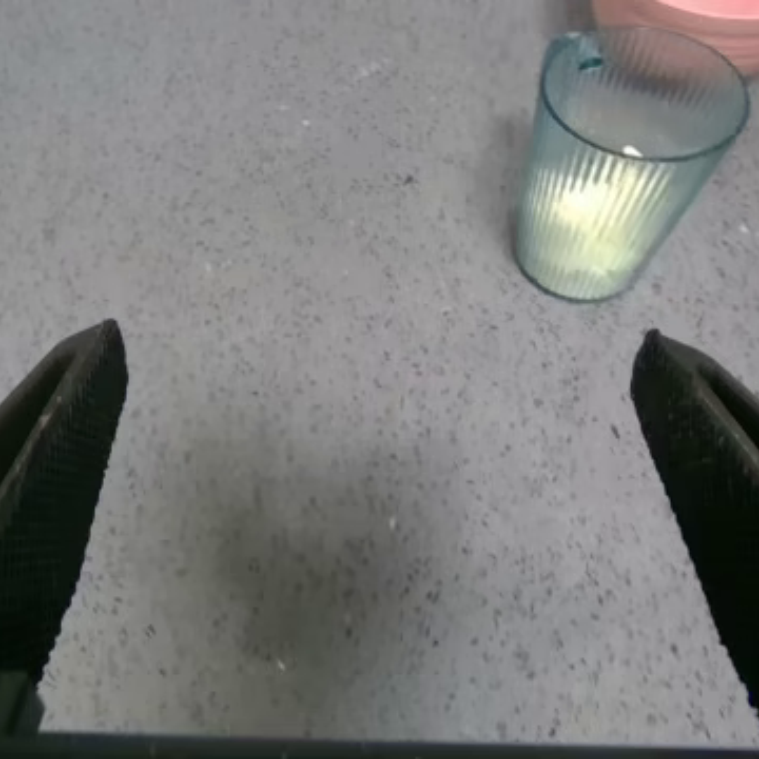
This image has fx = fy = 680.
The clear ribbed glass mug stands 108 mm high.
